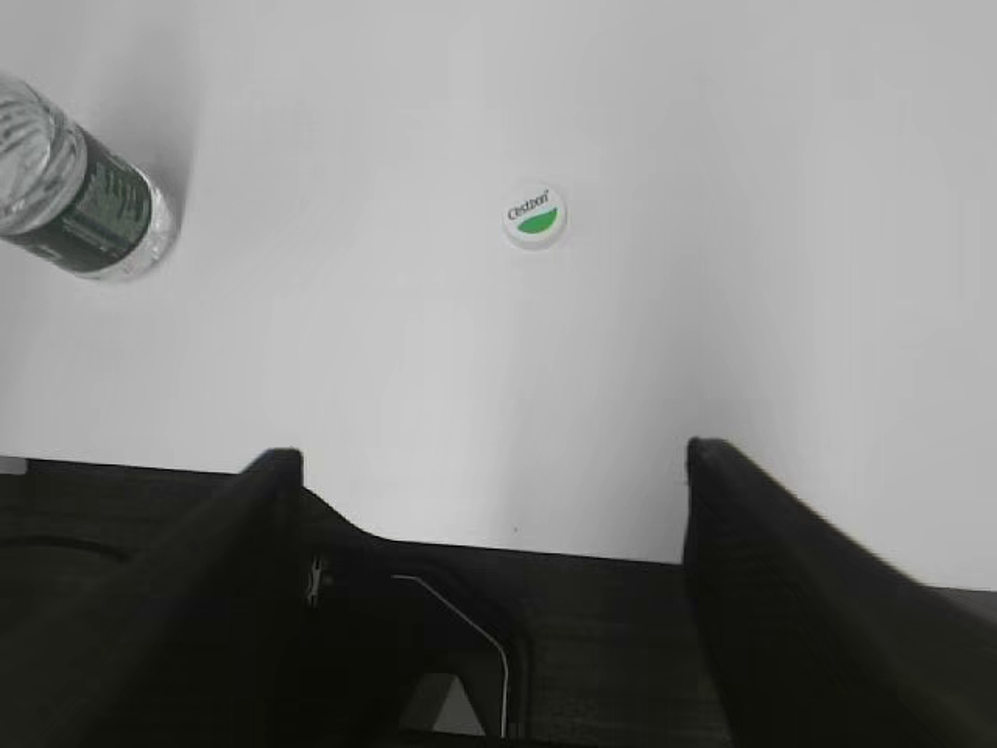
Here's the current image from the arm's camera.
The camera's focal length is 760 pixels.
the bottle depth along approach from the jaw tips: 21 cm
the bottle lateral side relative to the gripper: left
the dark green label lateral offset from jaws: left: 16 cm
